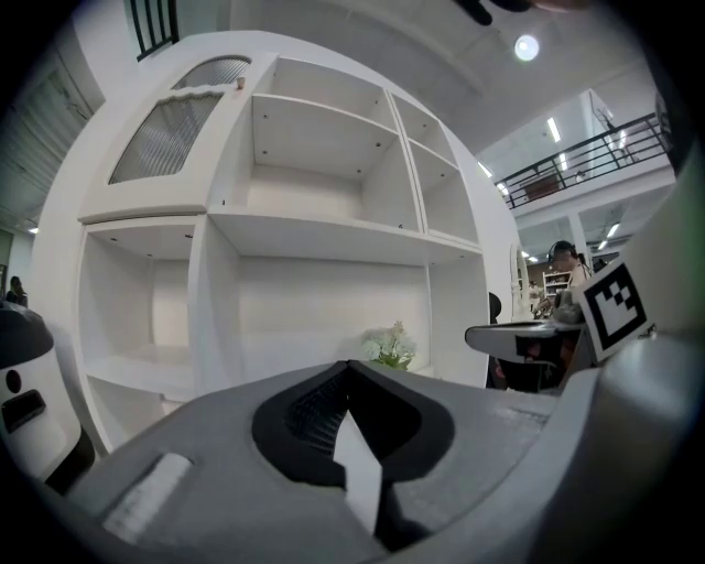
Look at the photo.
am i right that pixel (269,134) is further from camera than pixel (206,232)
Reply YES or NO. YES.
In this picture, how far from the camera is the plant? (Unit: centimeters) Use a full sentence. The photo places the plant at a depth of 35.7 centimetres.
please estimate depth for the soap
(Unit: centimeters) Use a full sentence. I don't see the soap anywhere in the frame.
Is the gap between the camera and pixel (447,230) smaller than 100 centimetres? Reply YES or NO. YES.
